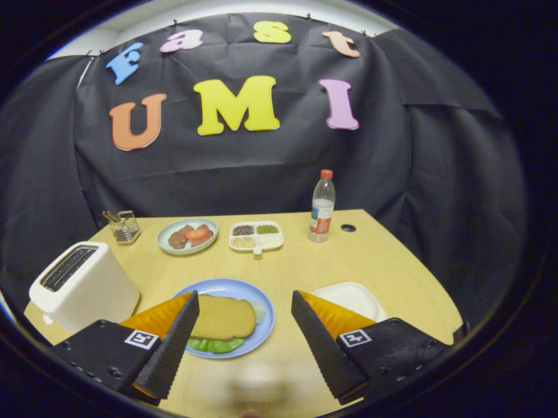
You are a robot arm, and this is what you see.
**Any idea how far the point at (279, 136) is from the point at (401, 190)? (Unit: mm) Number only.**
717

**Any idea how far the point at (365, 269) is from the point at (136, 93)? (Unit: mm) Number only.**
1227

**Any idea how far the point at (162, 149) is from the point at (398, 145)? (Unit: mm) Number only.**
1155

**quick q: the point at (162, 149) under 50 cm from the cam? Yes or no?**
no

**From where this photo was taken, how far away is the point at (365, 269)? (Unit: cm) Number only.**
41.2

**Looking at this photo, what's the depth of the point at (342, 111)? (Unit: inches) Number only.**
28.1

